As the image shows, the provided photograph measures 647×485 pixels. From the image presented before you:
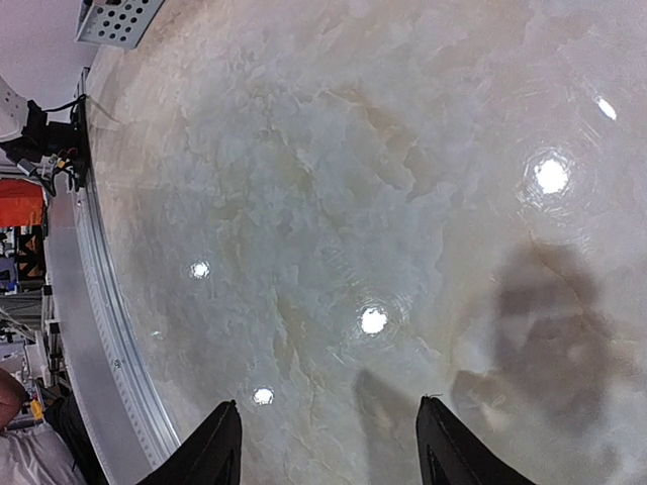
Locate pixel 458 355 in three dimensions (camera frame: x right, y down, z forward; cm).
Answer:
(5.6, 4.8, 13.3)

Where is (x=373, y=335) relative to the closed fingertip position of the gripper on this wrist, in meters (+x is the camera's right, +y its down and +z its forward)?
(0.022, -0.008, 0.065)

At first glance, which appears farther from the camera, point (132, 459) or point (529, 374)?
point (132, 459)

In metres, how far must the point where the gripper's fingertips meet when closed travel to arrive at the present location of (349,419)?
0.084

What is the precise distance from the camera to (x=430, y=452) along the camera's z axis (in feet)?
0.260

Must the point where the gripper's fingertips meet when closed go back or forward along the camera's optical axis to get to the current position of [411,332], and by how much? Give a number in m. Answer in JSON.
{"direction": "forward", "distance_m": 0.053}

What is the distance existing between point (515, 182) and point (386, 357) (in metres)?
0.096

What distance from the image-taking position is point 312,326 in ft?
0.588

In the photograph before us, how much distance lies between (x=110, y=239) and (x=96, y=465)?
821 mm

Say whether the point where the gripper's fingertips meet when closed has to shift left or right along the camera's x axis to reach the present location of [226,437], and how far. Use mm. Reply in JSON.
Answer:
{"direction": "left", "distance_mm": 27}

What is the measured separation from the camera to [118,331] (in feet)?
1.178

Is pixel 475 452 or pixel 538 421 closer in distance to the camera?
pixel 475 452

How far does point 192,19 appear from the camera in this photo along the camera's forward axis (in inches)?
10.45

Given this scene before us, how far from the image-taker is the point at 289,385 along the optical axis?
0.190 m

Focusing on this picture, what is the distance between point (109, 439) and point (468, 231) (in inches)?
25.32

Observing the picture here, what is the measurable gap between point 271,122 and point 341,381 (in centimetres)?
15.2

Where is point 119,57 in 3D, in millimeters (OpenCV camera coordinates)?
(-301, -270, 394)

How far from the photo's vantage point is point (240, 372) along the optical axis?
21.7 cm

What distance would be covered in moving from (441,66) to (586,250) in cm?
9.9

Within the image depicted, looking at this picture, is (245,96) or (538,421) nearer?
(538,421)

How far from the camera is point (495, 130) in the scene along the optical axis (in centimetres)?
12.3

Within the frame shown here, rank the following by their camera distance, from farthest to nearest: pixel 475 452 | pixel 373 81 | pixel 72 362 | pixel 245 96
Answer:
pixel 72 362 → pixel 245 96 → pixel 373 81 → pixel 475 452

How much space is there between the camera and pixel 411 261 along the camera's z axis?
0.146m

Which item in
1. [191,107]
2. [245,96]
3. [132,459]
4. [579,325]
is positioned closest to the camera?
[579,325]

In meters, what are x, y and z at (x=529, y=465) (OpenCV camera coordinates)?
(0.089, 0.097, 0.110)

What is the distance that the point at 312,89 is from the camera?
0.178 meters
